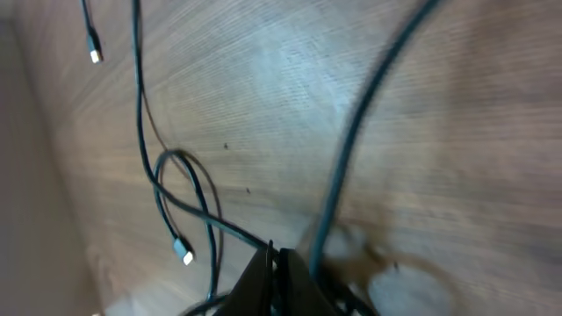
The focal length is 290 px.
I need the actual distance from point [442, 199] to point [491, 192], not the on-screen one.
0.7 in
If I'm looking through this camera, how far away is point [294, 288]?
2.6 in
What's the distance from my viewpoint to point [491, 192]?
4.3 in
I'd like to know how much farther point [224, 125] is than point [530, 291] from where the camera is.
4.0 in
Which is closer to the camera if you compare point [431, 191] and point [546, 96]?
Point [546, 96]
